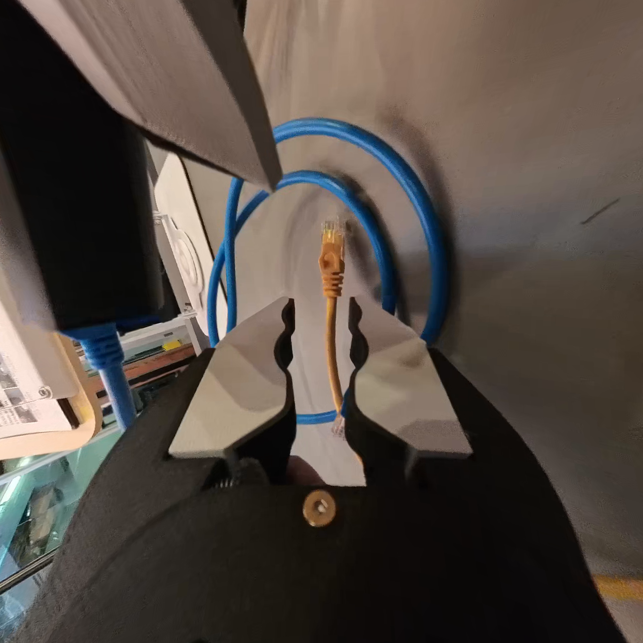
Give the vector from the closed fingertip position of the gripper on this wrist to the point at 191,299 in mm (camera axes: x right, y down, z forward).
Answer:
(-209, -24, 291)

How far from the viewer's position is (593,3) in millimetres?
62

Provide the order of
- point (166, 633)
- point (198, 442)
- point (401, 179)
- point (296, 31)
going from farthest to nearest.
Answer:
point (296, 31) > point (401, 179) > point (198, 442) > point (166, 633)

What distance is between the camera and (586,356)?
8.4 cm

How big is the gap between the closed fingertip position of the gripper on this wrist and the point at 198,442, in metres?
0.09

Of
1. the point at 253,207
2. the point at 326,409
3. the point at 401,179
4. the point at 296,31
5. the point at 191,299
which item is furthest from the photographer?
the point at 191,299

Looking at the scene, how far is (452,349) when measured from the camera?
118 millimetres

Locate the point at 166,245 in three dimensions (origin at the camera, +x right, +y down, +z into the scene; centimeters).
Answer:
(-27.1, -13.2, 47.2)

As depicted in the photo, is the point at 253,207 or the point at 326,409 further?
the point at 326,409

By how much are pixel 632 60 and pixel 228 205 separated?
0.17 metres

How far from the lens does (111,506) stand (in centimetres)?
5.3

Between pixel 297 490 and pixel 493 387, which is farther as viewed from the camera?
pixel 493 387

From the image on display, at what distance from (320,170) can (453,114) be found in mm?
70

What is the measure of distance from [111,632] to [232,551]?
0.02 metres

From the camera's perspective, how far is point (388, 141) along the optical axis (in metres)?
0.11

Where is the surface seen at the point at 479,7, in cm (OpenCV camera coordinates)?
(4.5, -9.0, 7.7)

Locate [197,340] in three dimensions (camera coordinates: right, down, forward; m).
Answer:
(-0.247, 0.037, 0.535)

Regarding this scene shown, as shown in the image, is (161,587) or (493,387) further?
(493,387)

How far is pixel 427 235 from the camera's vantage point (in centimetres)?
10.4

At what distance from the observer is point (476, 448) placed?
0.06 meters

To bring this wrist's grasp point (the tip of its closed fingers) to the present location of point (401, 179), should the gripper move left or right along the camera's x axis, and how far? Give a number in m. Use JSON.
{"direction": "right", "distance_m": 0.030}

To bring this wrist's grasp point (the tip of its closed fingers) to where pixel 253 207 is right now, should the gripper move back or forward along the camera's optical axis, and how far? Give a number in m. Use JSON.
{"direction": "forward", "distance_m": 0.037}

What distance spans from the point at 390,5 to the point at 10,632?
5.38 metres

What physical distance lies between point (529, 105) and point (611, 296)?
0.06 meters

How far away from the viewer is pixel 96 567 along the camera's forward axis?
0.148 feet

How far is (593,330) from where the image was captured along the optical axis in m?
0.08

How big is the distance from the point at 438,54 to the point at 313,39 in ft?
0.21
